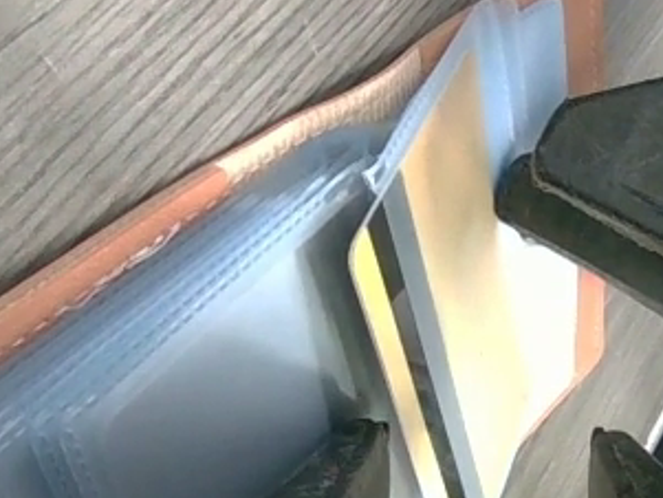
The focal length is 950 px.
Estimate depth: the gold card located at 457,318. [centimeters]
That's 16.3 cm.

Q: distance between the spot at 430,161 and the spot at 589,80 in centimeters?
Just about 6.2 cm.

Depth reading at the spot at 166,117 in centimeters?
Maybe 11.9 cm.

What's the depth of the spot at 417,261 in this frame in centimeters?
About 14.5 cm.

Find the depth of the spot at 172,466. [centimeters]
It's roughly 10.9 cm from the lens.

How far does the spot at 503,402 lie from the point of view of this shot in centimeters?
Looks like 18.8 cm.

depth of the spot at 589,80
[centimeters]
Depth: 19.0 cm.

